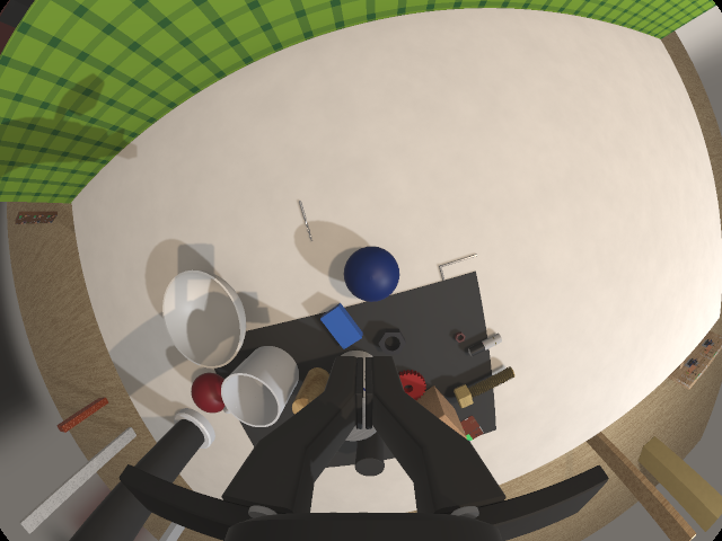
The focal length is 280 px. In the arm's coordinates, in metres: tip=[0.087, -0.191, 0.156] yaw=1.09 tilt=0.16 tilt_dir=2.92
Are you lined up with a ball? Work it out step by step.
Ball: pixel (371, 274)
Spot straight below the gripper: (372, 285)
Gap right in the picture ≈ -0.001 m
Gap up in the picture ≈ 0.012 m
Picture right, in the arm's axes = (cos(yaw), sin(yaw)) = (cos(1.09), sin(1.09)) = (0.462, 0.887)
Picture up, in the arm's axes = (-sin(yaw), cos(yaw)) = (-0.887, 0.462)
Move = gap right × picture right + gap up × picture up = -0.001 × (0.462, 0.887) + 0.012 × (-0.887, 0.462) = (-0.011, 0.005) m
Goal = tip + move = (0.087, -0.191) + (-0.011, 0.005) = (0.076, -0.186) m
Distance to move = √((-0.011)² + 0.005²) = 0.012 m
Lined up (within 0.02 m)? 0.012 < 0.02, so yes
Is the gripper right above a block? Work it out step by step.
Block: pixel (342, 326)
Spot straight below the gripper: (372, 285)
Gap right in the picture ≈ -0.039 m
Gap up in the picture ≈ -0.062 m
Picture right, in the arm's axes = (cos(yaw), sin(yaw)) = (cos(1.09), sin(1.09)) = (0.462, 0.887)
Picture up, in the arm's axes = (-sin(yaw), cos(yaw)) = (-0.887, 0.462)
Move = gap right × picture right + gap up × picture up = -0.039 × (0.462, 0.887) + (-0.062) × (-0.887, 0.462) = (0.037, -0.063) m
Goal = tip + move = (0.087, -0.191) + (0.037, -0.063) = (0.124, -0.254) m
Distance to move = √(0.037² + (-0.063)²) = 0.073 m
Lined up (within 0.02 m)? 0.073 ≥ 0.02, so no
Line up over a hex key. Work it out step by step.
Hex key: pixel (450, 263)
Spot straight below the gripper: (372, 285)
Gap right in the picture ≈ 0.104 m
Gap up in the picture ≈ 0.019 m
Picture right, in the arm's axes = (cos(yaw), sin(yaw)) = (cos(1.09), sin(1.09)) = (0.462, 0.887)
Picture up, in the arm's axes = (-sin(yaw), cos(yaw)) = (-0.887, 0.462)
Move = gap right × picture right + gap up × picture up = 0.104 × (0.462, 0.887) + 0.019 × (-0.887, 0.462) = (0.031, 0.101) m
Goal = tip + move = (0.087, -0.191) + (0.031, 0.101) = (0.118, -0.090) m
Distance to move = √(0.031² + 0.101²) = 0.106 m
Already lined up (within 0.02 m)? 0.106 ≥ 0.02, so no
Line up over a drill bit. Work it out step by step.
Drill bit: pixel (305, 219)
Spot straight below the gripper: (372, 285)
Gap right in the picture ≈ -0.089 m
Gap up in the picture ≈ 0.076 m
Picture right, in the arm's axes = (cos(yaw), sin(yaw)) = (cos(1.09), sin(1.09)) = (0.462, 0.887)
Picture up, in the arm's axes = (-sin(yaw), cos(yaw)) = (-0.887, 0.462)
Move = gap right × picture right + gap up × picture up = -0.089 × (0.462, 0.887) + 0.076 × (-0.887, 0.462) = (-0.109, -0.044) m
Goal = tip + move = (0.087, -0.191) + (-0.109, -0.044) = (-0.022, -0.235) m
Distance to move = √((-0.109)² + (-0.044)²) = 0.118 m
Already lined up (within 0.02 m)? 0.118 ≥ 0.02, so no
